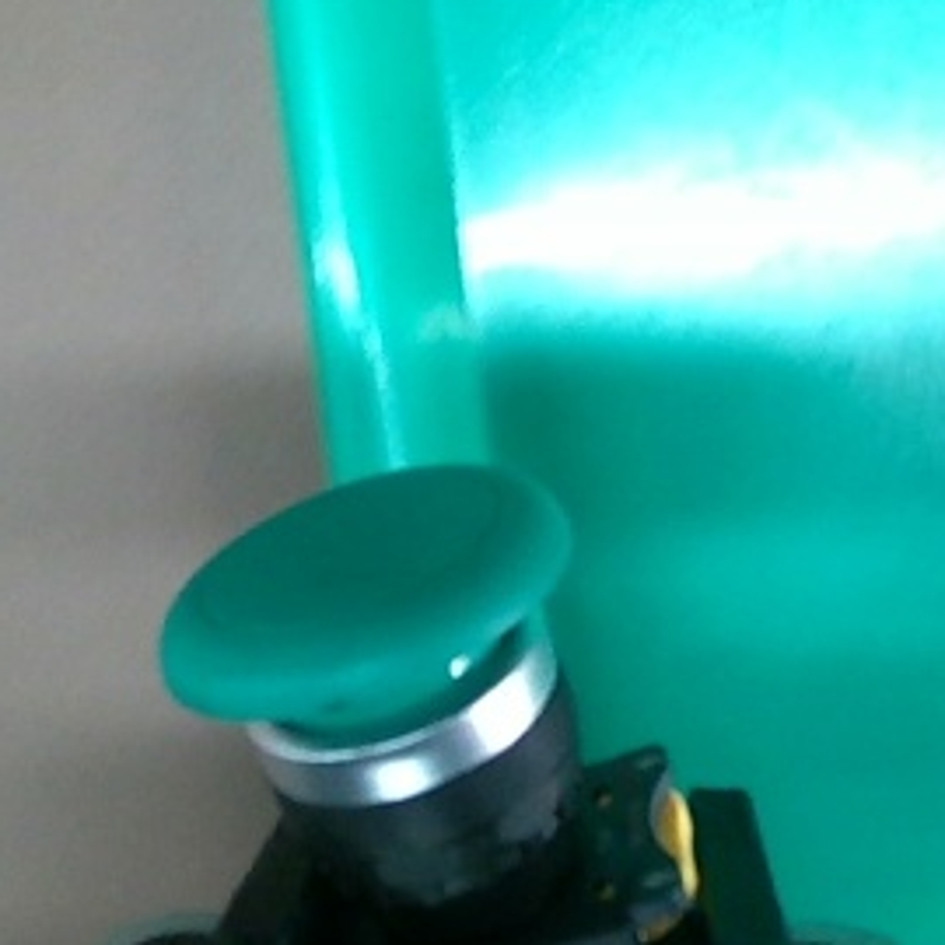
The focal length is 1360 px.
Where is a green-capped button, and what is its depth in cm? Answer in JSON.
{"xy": [351, 621], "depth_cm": 12.1}
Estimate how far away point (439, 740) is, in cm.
11.6
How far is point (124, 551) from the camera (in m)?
0.227
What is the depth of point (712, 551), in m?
0.223
